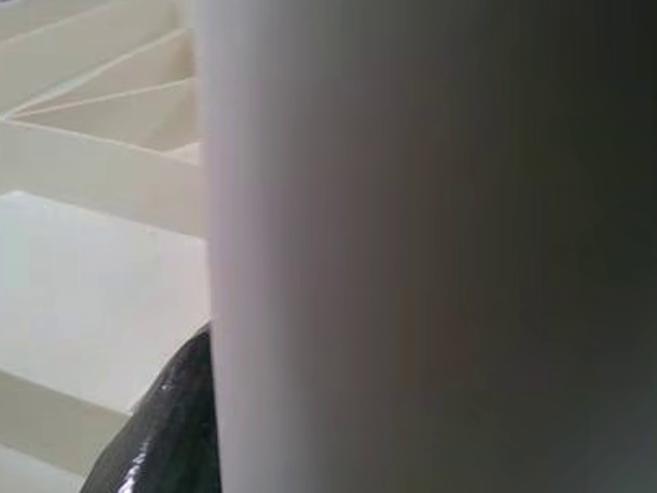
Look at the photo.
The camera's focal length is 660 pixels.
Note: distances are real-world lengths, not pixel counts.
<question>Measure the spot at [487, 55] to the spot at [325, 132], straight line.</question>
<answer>13 millimeters</answer>
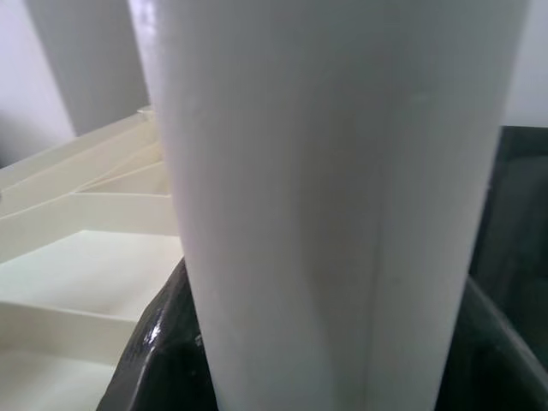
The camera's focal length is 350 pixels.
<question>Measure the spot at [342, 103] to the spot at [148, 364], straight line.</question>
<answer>49 millimeters</answer>
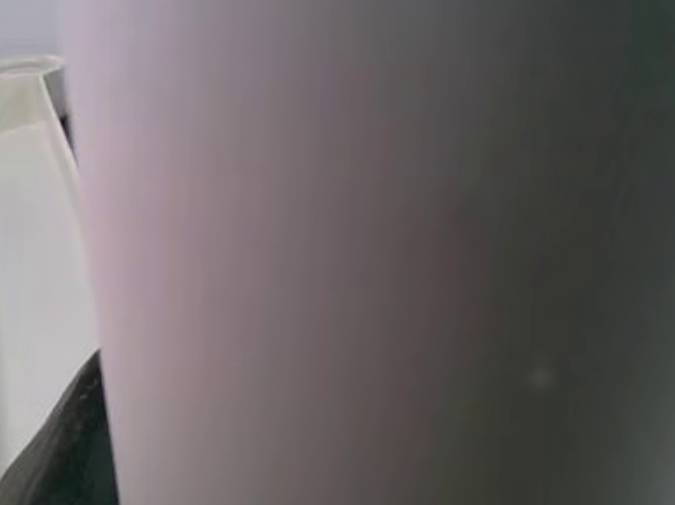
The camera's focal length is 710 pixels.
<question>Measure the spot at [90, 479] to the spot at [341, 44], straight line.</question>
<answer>42 millimeters</answer>
